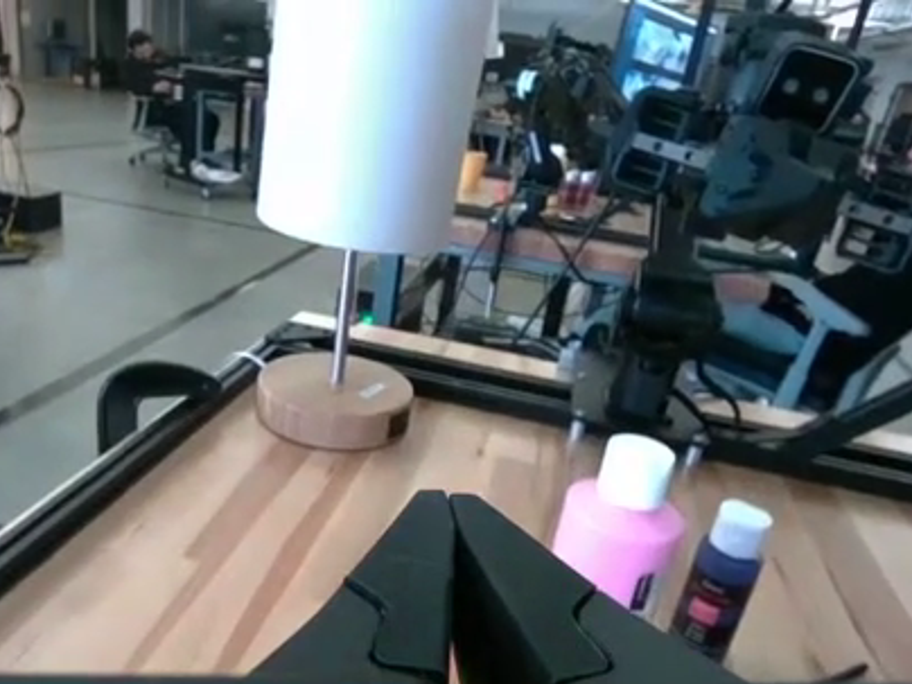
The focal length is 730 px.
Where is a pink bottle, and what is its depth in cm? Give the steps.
Position in the image: (619, 527)
Opposite edges: (567, 492), (681, 542)
Size in pixels = √((681 - 567)² + (542 - 492)²) = 124 px
Actual size ≈ 4.9 cm
Distance from the camera = focal length × actual size / size in pixels = 730 × 4.9 / 124 = 28.8 cm
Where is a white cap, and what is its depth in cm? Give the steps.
Position in the image: (635, 472)
Opposite edges: (627, 509), (644, 436)
Size in pixels = √((644 - 627)² + (509 - 436)²) = 75 px
Actual size ≈ 3.1 cm
Distance from the camera = focal length × actual size / size in pixels = 730 × 3.1 / 75 = 30.2 cm
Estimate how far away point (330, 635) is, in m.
0.065
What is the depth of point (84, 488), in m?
0.489
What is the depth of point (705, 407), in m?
0.772
